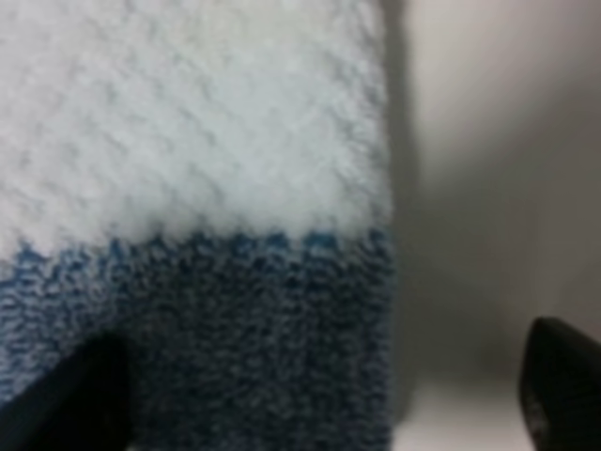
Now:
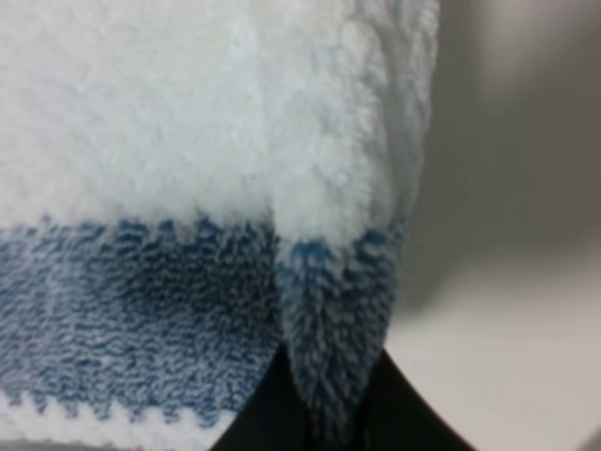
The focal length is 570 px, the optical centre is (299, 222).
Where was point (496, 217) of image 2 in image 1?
[534, 299]
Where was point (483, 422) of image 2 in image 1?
out of view
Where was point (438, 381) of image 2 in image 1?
out of view
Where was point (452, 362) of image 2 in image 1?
out of view
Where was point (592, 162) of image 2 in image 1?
out of view
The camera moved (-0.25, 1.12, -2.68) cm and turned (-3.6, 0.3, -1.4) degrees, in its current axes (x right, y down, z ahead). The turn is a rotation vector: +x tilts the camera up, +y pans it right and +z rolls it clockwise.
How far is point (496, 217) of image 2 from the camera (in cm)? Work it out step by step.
Same point in image 1: (534, 299)
Lens distortion: small
Corrected for the turn = (534, 299) rotated by (3.6, -0.3, 1.4) degrees = (527, 268)
Disparity in y = 268 - 217 = 51 px
Pixels from centre = 268 - 222 = 46 px
Depth = (focal length × move down - pixels from centre × move ahead) / disparity = (570 × 1.12 - 46 × (-2.68)) / 51 = (638.4 - (-123.28)) / 51 = 761.68 / 51 = 14.9 cm
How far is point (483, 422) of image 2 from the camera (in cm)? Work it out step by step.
Same point in image 1: out of view, so can't triangulate
Depth ≈ 17.2 cm
